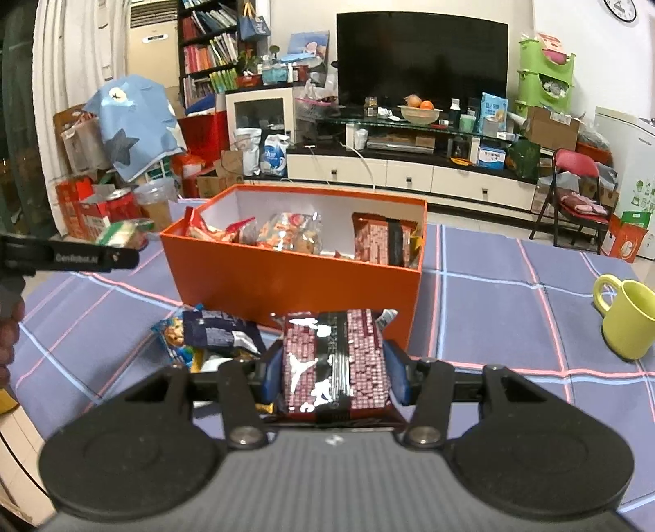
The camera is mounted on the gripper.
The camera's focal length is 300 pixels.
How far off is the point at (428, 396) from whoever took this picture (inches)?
2.9 in
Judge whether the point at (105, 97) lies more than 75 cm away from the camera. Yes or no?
Yes
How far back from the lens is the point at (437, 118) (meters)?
1.439 m
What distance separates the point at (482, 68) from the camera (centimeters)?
127.8 cm
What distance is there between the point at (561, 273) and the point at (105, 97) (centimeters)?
187.9 cm
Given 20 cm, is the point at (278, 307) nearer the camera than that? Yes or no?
No
